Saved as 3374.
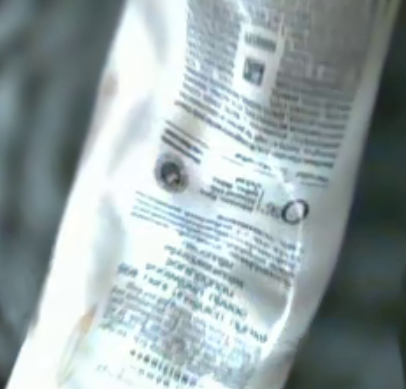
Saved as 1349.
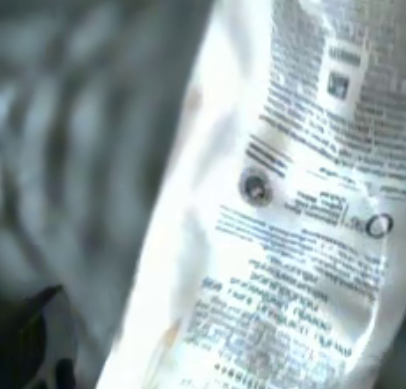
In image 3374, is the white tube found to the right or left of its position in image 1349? left
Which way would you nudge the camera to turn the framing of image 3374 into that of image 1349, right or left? left
